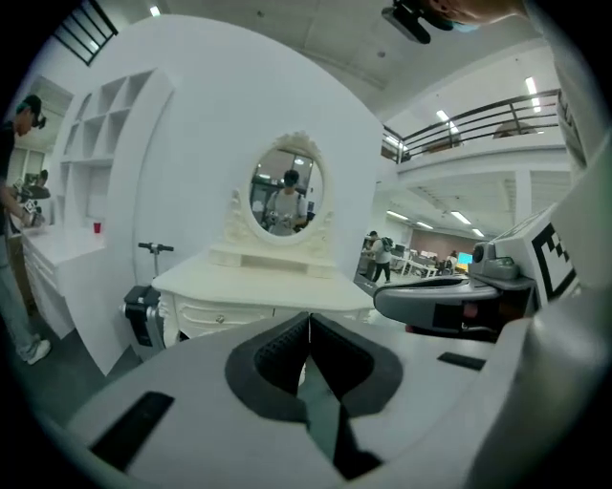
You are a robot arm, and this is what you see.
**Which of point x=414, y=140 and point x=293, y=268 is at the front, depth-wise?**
point x=293, y=268

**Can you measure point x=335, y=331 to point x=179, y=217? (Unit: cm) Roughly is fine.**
102cm

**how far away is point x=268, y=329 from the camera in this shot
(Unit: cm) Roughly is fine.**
8cm

